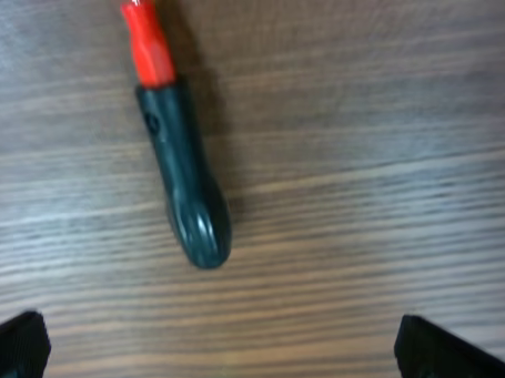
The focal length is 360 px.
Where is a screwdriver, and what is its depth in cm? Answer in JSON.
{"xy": [198, 208], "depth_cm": 12.8}
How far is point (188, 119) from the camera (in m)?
0.115
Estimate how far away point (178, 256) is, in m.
0.166
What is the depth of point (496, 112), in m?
0.126
